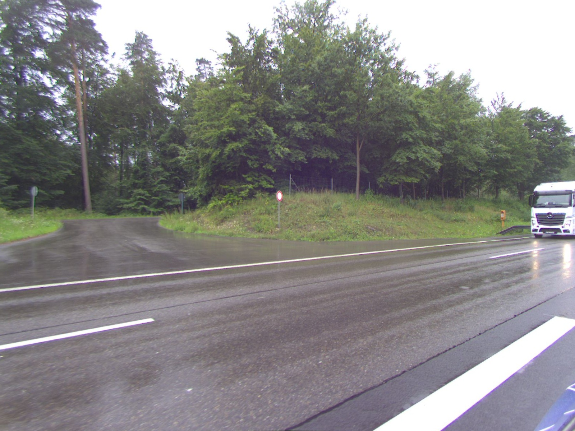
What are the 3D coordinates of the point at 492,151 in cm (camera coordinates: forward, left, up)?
(4057, -2358, 706)

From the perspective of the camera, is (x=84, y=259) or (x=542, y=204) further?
(x=542, y=204)

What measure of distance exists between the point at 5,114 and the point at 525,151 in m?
61.0

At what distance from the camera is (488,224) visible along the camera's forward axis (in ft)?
104

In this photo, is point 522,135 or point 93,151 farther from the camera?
point 93,151

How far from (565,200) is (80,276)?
28375mm

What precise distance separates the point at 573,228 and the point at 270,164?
20869mm

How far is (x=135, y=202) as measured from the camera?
151 ft

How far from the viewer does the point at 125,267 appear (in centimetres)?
982

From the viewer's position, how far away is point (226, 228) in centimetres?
2175

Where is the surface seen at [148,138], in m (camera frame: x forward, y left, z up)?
(50.49, 19.57, 10.51)

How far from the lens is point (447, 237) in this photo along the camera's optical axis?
2305 cm

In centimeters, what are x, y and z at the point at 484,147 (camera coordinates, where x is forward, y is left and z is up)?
(3767, -2105, 702)

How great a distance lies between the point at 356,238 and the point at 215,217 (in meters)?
9.84

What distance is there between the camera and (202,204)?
32.3 m

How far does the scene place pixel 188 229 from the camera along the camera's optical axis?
883 inches

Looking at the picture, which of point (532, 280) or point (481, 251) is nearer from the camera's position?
point (532, 280)

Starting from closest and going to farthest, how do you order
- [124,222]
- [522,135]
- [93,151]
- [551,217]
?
[551,217] < [124,222] < [522,135] < [93,151]

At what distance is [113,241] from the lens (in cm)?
1595

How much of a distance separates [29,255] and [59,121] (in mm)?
41281

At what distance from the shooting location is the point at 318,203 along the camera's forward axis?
2421 cm

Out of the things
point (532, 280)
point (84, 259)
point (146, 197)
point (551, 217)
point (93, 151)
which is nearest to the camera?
point (532, 280)

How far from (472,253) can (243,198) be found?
1707 cm
